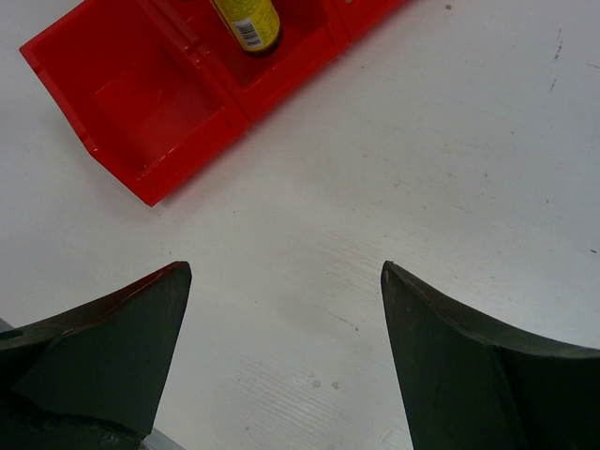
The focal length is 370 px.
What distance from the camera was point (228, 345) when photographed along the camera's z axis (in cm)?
31.9

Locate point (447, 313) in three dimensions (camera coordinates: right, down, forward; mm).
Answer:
(37, 21, 93)

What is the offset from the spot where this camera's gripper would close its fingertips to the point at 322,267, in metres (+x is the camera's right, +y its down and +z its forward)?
(0.026, 0.016, 0.174)

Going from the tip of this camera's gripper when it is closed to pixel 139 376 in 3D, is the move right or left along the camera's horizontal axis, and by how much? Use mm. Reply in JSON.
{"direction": "left", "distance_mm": 40}

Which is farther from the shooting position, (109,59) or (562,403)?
(109,59)

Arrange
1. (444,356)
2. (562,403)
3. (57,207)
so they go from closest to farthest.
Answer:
1. (562,403)
2. (444,356)
3. (57,207)

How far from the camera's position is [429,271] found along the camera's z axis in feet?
1.01

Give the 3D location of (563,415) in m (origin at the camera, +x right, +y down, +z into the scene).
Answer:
(0.038, 0.027, 0.053)

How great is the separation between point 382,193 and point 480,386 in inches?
10.71

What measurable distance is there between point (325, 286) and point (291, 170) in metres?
0.11

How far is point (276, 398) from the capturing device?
11.91 inches

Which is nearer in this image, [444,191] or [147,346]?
[147,346]

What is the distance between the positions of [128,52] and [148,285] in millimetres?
374

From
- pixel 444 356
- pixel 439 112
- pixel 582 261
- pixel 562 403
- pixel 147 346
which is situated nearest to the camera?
pixel 562 403

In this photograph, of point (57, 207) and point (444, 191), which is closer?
point (444, 191)

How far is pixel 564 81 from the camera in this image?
332 mm

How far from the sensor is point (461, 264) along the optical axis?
306mm

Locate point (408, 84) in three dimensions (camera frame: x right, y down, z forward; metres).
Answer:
(0.105, -0.141, 0.354)

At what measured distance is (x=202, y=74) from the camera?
0.30 metres

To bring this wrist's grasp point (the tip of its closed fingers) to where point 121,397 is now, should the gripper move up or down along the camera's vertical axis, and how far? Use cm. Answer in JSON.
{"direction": "down", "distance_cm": 2.7}

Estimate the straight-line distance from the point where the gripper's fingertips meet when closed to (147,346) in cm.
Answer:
5.9

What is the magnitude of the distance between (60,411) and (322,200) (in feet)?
0.93

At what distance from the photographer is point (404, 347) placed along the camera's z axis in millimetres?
119

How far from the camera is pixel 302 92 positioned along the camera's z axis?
0.37 m

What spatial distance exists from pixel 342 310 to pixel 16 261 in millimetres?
333

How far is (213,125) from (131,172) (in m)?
0.08

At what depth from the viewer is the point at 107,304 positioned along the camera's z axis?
3.83 inches
